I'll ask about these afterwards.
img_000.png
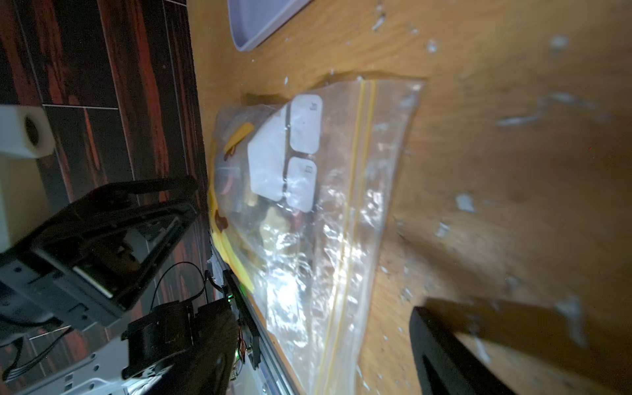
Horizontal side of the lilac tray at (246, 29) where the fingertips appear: right
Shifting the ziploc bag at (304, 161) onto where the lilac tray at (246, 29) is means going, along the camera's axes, 5.8 cm to the left, 12.3 cm up and 8.1 cm forward.
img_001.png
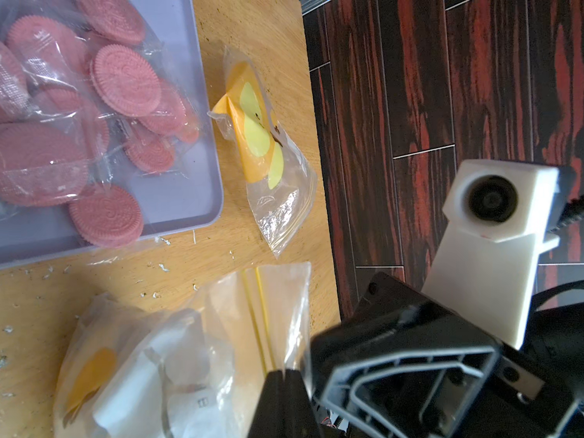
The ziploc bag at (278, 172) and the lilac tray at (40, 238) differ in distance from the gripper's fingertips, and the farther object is the ziploc bag.
